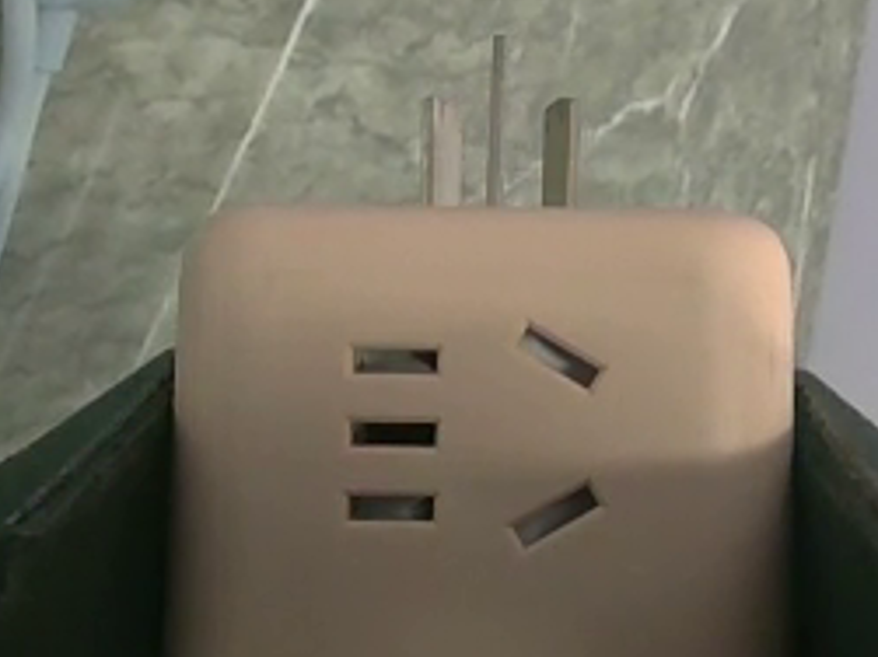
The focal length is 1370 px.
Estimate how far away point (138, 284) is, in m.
0.36
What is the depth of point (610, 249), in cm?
12.2
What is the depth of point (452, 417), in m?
0.12
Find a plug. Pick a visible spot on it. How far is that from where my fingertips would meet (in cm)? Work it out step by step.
Where the fingertips would meet: at (497, 388), depth ≈ 14.9 cm
Plug: at (480, 529), depth ≈ 11.7 cm
Forward = object depth - fingertip depth = 11.7 - 14.9 = -3.2 cm
Right of the fingertips ≈ 0.0 cm
Down from the fingertips ≈ 0.8 cm
Straight-line distance = √(forward² + right² + down²) = √((-3.2)² + 0.0² + 0.8²) = 3.3 cm
